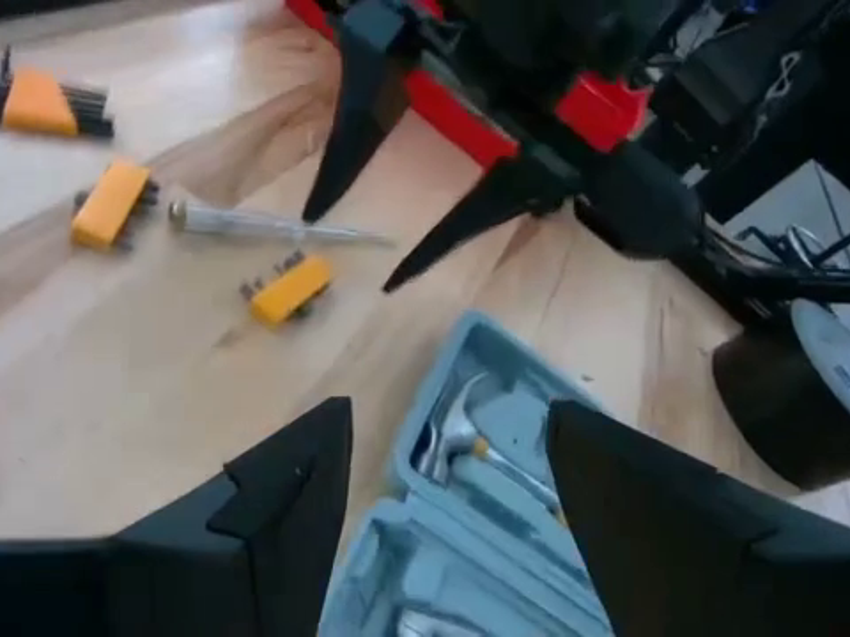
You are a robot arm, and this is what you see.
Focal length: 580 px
how far ahead of the gripper tips is the case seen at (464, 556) along its axis
(A) 93 mm
(B) 45 mm
(C) 190 mm
(D) 22 mm

A

left or right of the gripper, the case?
(A) right
(B) left

A

In the wrist cam view, is the case up or down from where the gripper points, and by how much?
(A) up by 116 mm
(B) down by 116 mm

B

